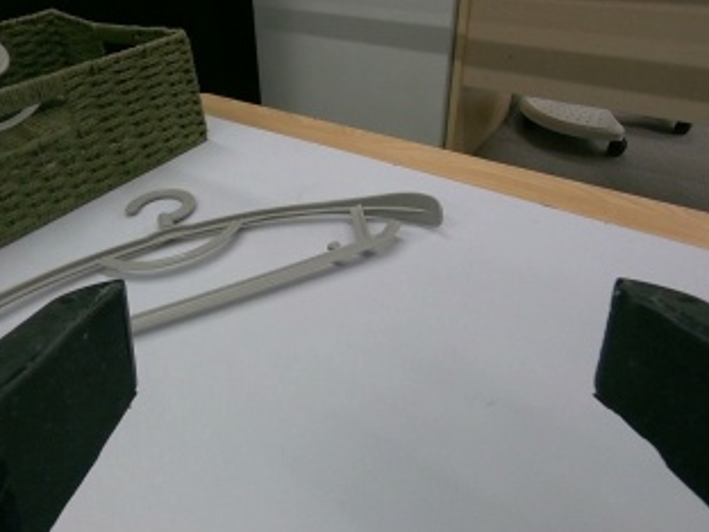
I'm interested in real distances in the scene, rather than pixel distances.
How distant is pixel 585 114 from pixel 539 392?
5.725ft

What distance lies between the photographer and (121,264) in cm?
37.9

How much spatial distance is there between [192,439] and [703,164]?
6.250ft

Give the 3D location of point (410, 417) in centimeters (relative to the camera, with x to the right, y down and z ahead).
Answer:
(3.0, 8.3, 27.5)

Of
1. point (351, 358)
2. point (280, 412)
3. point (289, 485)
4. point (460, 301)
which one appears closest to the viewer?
point (289, 485)

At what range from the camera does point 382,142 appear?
57.4 cm

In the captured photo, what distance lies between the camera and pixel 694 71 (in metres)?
1.207

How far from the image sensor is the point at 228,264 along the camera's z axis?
38.2 cm

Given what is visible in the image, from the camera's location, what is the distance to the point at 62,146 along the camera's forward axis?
424 mm

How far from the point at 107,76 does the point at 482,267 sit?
373 millimetres

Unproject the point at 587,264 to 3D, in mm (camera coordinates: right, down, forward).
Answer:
(170, -1, 375)

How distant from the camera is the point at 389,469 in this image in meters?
0.250

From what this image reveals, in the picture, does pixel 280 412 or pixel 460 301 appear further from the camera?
pixel 460 301

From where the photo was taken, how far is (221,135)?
57.7 centimetres

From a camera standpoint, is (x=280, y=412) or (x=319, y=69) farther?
(x=319, y=69)

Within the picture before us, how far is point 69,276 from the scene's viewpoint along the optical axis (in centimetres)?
36.9

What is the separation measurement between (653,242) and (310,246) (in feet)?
0.869

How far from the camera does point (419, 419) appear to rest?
27.3 centimetres

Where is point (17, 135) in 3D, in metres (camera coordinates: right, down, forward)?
(-0.294, -0.114, 0.408)

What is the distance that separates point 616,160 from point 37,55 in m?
1.697

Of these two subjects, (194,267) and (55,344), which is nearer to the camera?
(55,344)

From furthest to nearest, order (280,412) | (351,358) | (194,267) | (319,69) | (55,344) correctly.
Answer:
(319,69)
(194,267)
(351,358)
(280,412)
(55,344)

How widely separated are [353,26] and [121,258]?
1368mm
